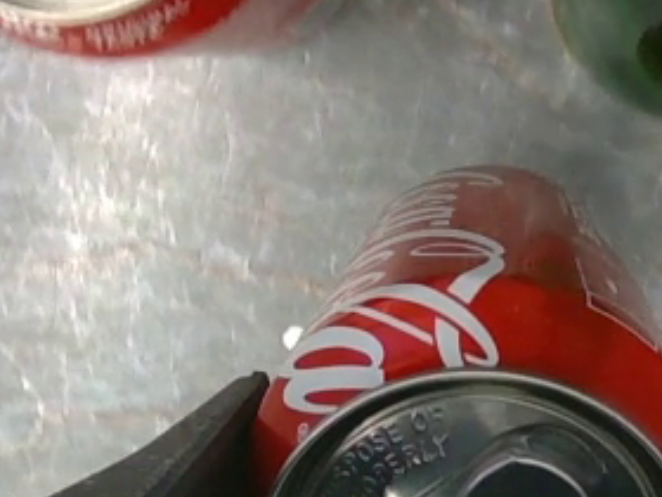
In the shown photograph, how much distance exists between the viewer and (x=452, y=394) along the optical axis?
0.343 feet

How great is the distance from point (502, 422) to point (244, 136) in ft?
0.550

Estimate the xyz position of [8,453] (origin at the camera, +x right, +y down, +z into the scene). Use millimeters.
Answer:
(-94, 61, 290)

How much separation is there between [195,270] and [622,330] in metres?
0.172

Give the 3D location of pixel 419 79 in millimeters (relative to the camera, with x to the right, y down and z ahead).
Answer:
(24, -45, 248)

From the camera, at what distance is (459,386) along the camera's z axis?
104 millimetres

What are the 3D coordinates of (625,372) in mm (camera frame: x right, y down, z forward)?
(35, 15, 107)

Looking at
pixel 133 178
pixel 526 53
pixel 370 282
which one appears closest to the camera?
pixel 370 282

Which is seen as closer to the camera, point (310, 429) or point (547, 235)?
point (310, 429)

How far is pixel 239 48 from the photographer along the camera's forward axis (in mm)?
195

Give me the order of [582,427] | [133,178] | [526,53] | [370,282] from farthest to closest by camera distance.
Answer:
[133,178]
[526,53]
[370,282]
[582,427]

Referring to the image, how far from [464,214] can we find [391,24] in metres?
0.102

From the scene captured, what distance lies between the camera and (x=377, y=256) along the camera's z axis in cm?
14.6

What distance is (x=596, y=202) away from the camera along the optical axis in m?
0.246

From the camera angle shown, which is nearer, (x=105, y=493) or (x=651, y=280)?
(x=105, y=493)

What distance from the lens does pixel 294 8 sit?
0.187 m

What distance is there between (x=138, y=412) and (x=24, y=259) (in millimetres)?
53

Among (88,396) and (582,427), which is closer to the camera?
(582,427)

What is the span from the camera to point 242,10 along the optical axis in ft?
0.518

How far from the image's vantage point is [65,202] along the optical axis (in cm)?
27.0

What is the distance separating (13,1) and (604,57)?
102 millimetres

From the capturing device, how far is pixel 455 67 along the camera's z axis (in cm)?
24.5

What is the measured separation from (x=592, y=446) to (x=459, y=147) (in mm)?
156
